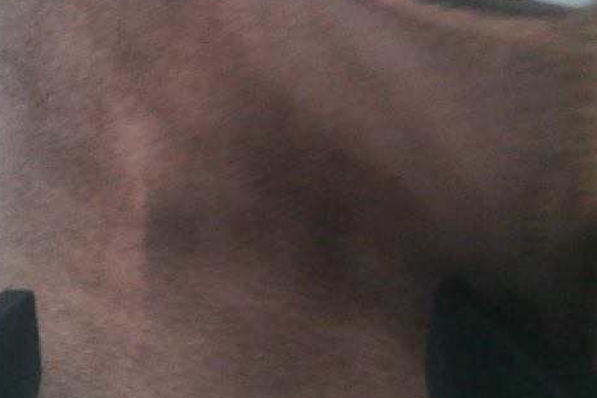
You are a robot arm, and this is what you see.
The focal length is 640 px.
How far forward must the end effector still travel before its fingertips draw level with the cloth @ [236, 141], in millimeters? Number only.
25
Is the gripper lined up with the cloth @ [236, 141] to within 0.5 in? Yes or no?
no
